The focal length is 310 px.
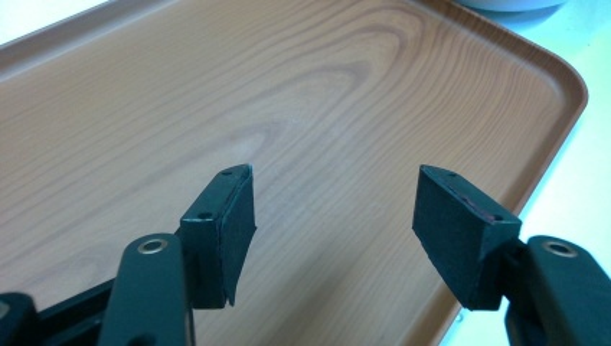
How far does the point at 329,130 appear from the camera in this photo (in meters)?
0.179

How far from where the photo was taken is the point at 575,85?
19.4cm

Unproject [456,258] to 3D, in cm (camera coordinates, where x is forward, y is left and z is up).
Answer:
(8.2, -4.0, -2.2)

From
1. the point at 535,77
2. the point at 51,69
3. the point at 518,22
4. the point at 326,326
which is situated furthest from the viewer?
the point at 518,22

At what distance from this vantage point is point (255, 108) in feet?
0.600

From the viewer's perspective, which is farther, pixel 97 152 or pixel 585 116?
pixel 585 116

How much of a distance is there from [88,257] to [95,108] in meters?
0.086

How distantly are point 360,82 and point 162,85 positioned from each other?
0.122 meters

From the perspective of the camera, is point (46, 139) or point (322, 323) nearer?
point (322, 323)

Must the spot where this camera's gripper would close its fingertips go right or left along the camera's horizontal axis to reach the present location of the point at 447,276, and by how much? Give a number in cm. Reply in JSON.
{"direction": "right", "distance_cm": 3.0}

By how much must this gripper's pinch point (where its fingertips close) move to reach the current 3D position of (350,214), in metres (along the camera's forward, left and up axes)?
(0.040, -0.013, -0.013)

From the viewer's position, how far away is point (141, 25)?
21.2cm

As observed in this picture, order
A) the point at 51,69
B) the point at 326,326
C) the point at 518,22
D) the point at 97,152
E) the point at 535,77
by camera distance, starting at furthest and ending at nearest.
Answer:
the point at 518,22
the point at 535,77
the point at 51,69
the point at 97,152
the point at 326,326

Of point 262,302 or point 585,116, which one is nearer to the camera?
point 262,302

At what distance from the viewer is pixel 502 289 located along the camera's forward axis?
0.238 ft

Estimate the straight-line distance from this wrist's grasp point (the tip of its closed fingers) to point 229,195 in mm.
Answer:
44

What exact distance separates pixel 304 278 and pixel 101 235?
9.4cm

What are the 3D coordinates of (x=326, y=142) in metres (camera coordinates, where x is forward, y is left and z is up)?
(0.174, -0.011, 0.017)

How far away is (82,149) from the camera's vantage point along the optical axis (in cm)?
16.2

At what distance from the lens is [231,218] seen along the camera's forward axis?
0.255ft

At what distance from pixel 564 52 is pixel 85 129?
324 mm

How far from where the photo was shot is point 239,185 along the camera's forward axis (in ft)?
0.290

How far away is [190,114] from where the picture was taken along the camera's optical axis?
0.583 feet

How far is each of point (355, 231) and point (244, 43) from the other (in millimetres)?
145

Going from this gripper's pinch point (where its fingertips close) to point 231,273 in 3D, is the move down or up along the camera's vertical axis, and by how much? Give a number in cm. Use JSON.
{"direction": "down", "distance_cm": 1.7}

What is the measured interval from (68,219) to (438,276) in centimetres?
17.2

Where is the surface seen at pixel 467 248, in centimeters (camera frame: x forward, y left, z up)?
(7.7, -4.0, -1.9)
